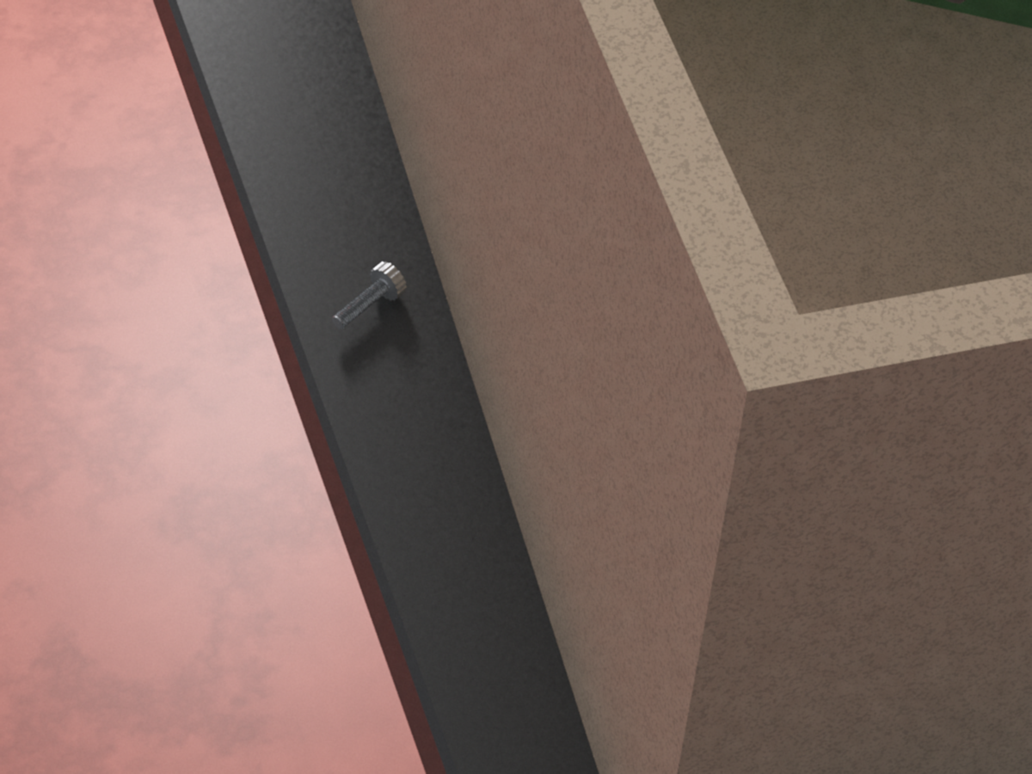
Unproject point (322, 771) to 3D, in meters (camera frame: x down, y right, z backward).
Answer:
(0.259, -0.130, -1.378)

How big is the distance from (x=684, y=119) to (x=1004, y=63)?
0.952 feet

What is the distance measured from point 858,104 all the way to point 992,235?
0.06 metres

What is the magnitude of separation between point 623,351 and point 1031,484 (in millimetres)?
71

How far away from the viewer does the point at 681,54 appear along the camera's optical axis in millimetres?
578

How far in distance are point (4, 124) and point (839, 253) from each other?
135.9cm

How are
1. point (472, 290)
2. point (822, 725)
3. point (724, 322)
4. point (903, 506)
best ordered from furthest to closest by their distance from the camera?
point (472, 290) > point (822, 725) > point (903, 506) > point (724, 322)

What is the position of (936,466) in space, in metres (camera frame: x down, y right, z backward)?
(0.012, 0.063, -0.309)

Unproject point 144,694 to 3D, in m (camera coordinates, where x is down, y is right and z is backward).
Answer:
(0.212, -0.256, -1.412)

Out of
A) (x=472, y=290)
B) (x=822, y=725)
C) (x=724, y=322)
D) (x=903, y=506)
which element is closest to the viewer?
(x=724, y=322)

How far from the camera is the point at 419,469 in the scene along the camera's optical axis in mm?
485

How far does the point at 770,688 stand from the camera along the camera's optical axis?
1.145ft

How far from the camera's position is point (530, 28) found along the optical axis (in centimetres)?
37.3

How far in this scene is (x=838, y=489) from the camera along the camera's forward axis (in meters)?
0.31

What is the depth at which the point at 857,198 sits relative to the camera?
543 mm

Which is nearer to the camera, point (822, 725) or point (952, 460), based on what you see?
point (952, 460)

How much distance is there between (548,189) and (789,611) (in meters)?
0.10

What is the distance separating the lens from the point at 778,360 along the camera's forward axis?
11.25 inches

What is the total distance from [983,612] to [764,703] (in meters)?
0.04

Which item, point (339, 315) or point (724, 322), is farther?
point (339, 315)

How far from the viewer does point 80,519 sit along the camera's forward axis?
1505 mm

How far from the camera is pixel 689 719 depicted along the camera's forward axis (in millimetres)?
350

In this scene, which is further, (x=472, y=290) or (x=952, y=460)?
(x=472, y=290)
